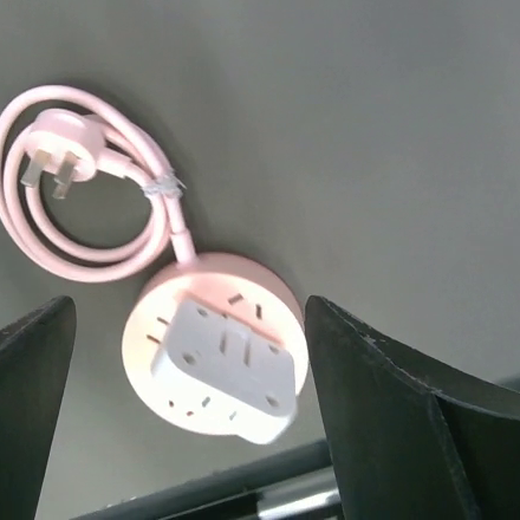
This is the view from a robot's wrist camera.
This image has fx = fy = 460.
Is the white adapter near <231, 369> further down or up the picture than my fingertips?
down

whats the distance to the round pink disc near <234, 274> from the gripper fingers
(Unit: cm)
8.9

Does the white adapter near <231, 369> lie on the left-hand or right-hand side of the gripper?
right

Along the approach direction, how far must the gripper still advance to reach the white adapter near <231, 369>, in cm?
0.6

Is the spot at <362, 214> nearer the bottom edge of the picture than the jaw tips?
no

